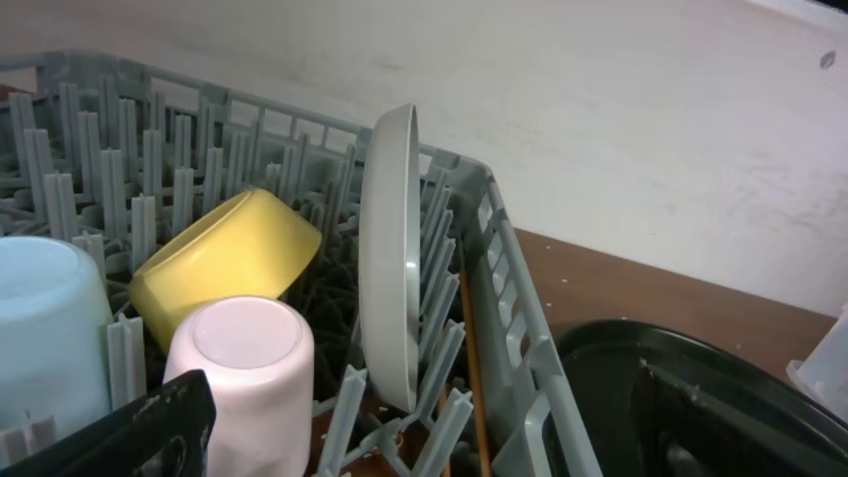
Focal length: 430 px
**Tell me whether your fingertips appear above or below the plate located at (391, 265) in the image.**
below

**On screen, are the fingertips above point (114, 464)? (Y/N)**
Y

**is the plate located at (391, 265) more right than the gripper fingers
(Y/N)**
N

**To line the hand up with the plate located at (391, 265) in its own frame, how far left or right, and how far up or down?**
left by 15 mm, down by 25 mm

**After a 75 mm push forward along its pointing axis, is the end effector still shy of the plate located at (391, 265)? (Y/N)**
Y

